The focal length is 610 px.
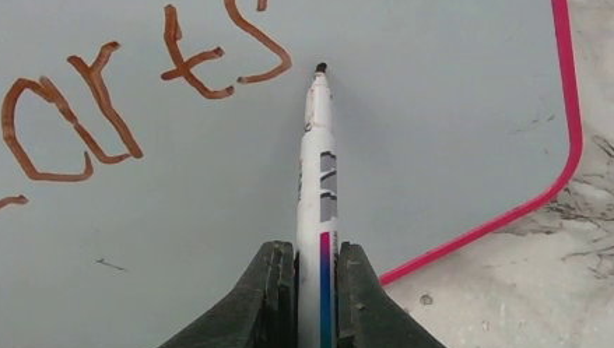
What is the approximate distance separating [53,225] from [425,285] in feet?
0.53

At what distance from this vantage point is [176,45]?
0.580ft

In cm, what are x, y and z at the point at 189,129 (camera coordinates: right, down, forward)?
(-3.6, -1.4, 19.0)

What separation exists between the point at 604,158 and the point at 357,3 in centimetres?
17.2

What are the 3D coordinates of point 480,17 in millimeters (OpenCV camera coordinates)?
(57, -51, 195)

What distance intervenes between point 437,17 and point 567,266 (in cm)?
14.7

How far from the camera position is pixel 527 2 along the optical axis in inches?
7.78

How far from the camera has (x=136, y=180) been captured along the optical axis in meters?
0.19

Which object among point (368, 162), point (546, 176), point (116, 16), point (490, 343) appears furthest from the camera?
point (490, 343)

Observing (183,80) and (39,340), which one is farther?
(39,340)

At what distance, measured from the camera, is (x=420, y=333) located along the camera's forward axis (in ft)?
0.29

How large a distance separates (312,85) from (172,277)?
0.08m

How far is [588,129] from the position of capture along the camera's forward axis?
29.2 centimetres

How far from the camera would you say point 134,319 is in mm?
220

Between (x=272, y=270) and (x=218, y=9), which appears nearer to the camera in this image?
(x=272, y=270)

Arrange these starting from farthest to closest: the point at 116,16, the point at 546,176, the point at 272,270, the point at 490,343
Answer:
the point at 490,343 → the point at 546,176 → the point at 116,16 → the point at 272,270

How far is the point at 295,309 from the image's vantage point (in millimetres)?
103

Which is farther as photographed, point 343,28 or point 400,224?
point 400,224

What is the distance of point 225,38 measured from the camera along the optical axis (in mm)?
179

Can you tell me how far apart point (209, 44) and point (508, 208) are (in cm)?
14.0

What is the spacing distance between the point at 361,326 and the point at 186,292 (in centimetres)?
13.8

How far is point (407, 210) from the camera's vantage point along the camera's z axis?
23.0cm

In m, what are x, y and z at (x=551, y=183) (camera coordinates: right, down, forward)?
(0.101, 0.004, 0.244)
